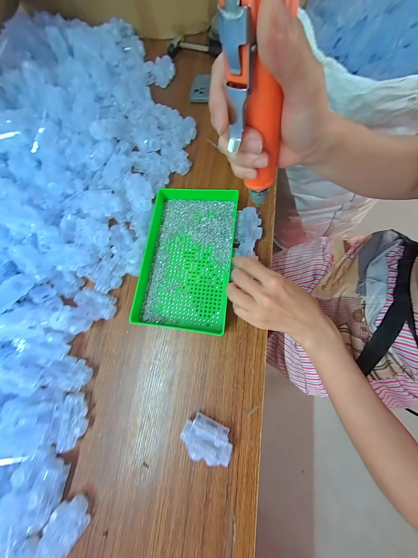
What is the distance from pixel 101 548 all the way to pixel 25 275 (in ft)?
1.326

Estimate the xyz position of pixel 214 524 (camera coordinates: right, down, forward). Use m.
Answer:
(0.008, 0.320, 0.243)

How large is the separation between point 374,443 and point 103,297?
0.409m

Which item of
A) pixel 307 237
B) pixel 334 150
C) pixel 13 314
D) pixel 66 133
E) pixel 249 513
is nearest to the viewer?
pixel 334 150

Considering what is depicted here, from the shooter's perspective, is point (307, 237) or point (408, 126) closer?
point (408, 126)

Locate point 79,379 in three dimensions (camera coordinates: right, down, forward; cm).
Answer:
(-20.2, 15.6, 29.0)

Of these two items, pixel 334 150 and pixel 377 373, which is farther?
pixel 377 373

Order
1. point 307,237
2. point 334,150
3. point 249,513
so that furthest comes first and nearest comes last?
point 307,237 → point 249,513 → point 334,150

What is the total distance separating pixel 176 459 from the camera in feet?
0.878

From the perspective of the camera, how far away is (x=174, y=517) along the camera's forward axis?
0.250m

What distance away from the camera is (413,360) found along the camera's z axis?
0.265 m

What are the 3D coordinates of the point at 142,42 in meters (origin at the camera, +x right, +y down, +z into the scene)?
(-0.168, -0.601, 0.474)

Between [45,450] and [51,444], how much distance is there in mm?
14

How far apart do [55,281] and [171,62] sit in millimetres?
559

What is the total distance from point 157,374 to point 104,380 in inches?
3.54

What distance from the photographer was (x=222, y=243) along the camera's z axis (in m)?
0.327

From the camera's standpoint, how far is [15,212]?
0.304 meters

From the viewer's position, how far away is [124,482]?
0.865ft

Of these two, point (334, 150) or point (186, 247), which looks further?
point (186, 247)

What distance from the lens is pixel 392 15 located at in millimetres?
331

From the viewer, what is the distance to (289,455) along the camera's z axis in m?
0.777

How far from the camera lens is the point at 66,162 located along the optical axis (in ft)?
1.210

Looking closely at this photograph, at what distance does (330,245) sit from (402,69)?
31.5 cm
